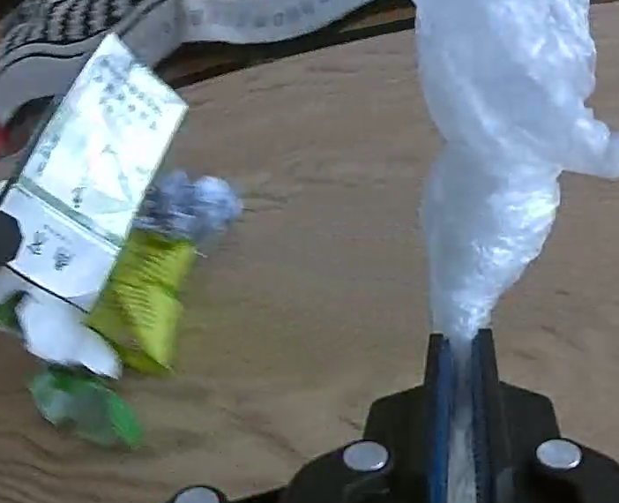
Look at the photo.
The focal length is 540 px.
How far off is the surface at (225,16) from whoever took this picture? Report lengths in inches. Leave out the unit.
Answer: 37.9
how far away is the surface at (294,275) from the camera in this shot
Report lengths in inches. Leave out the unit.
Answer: 12.9
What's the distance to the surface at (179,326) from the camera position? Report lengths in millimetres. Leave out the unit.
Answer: 332
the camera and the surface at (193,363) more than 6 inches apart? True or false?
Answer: True.
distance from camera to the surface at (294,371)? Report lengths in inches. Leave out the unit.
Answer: 11.1
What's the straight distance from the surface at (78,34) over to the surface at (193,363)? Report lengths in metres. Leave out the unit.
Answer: 1.007
